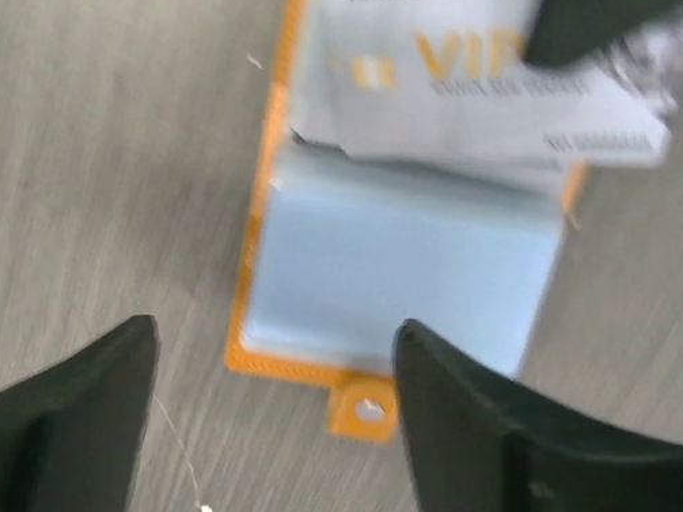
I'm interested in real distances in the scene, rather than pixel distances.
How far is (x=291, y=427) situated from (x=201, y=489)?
0.047 m

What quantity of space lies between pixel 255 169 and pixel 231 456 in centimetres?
11.4

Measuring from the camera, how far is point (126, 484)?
11.9cm

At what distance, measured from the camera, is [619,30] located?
137 millimetres

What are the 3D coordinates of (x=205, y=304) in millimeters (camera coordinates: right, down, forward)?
(-48, 17, 204)

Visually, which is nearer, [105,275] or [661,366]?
[105,275]

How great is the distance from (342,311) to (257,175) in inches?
2.06

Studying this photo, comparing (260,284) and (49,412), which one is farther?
(260,284)

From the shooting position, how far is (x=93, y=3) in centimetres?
16.8

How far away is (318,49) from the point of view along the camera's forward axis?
17.0cm

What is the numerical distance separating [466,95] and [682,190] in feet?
0.311

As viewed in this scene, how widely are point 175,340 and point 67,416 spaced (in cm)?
12.3

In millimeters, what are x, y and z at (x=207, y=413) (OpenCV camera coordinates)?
(-51, 60, 219)

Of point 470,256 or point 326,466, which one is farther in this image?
point 326,466

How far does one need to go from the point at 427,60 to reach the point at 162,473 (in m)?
0.180

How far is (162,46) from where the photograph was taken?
174 millimetres

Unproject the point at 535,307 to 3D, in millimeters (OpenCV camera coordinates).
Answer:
(63, 17, 199)

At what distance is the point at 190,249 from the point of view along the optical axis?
0.196 metres

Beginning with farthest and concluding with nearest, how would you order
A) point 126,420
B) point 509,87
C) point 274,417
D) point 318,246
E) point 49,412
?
point 274,417 → point 318,246 → point 509,87 → point 126,420 → point 49,412

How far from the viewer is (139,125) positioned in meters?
0.181

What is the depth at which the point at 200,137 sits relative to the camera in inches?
7.25

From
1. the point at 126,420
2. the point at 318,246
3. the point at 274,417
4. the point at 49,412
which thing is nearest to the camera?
the point at 49,412

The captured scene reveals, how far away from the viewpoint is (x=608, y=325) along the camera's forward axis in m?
0.223
